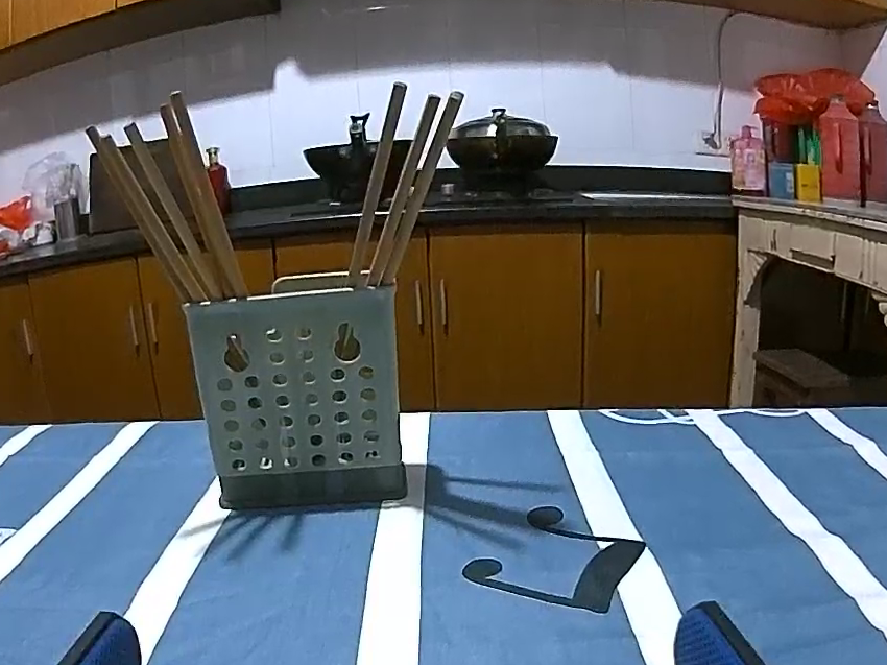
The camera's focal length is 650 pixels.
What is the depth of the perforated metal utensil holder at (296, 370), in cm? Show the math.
True size ≈ 12.7 cm
Edges: (201, 397), (397, 385)
Size in pixels = sqrt((397 - 201)^2 + (397 - 385)^2) = 196 px
Depth = focal length * true size / size in pixels = 650 * 12.7 / 196 = 42.1 cm
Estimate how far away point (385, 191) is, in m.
1.674
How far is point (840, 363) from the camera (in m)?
1.216
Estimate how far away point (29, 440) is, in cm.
56.9
